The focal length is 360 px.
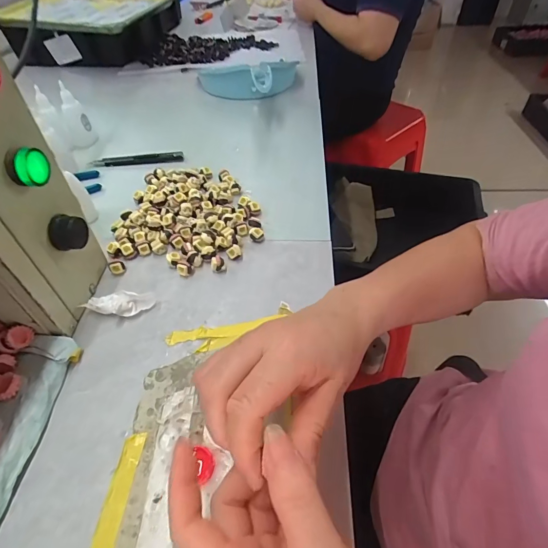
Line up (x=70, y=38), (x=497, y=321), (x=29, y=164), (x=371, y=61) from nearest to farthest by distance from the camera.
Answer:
(x=29, y=164)
(x=497, y=321)
(x=70, y=38)
(x=371, y=61)

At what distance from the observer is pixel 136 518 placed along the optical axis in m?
0.239

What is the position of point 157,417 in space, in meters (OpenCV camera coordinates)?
(-0.092, 0.113, 0.282)

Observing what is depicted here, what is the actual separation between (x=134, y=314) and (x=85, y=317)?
5.0 centimetres

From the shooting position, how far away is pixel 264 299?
36.1cm

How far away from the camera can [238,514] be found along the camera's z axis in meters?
0.199

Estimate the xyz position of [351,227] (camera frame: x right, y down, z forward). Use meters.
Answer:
(0.180, -0.108, 0.833)

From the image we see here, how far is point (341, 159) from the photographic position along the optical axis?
1.179m

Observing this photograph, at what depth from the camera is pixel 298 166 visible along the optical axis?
0.660 metres

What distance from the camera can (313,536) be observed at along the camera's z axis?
157 millimetres

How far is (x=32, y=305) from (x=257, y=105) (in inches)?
20.13

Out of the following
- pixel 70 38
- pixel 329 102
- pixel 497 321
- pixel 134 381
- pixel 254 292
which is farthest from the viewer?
pixel 329 102

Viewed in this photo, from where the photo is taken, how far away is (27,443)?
10.48 inches

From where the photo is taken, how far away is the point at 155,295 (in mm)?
367

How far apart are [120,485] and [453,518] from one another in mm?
254

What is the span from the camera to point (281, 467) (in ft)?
0.565

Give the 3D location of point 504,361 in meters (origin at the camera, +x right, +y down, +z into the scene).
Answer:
(0.321, 0.121, 0.500)

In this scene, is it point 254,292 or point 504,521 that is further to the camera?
point 254,292

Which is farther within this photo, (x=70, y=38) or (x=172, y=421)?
(x=70, y=38)

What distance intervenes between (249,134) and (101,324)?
1.453 ft

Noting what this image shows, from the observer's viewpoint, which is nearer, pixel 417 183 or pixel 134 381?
pixel 134 381

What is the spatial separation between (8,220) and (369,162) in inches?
44.57

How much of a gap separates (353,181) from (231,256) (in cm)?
58.0
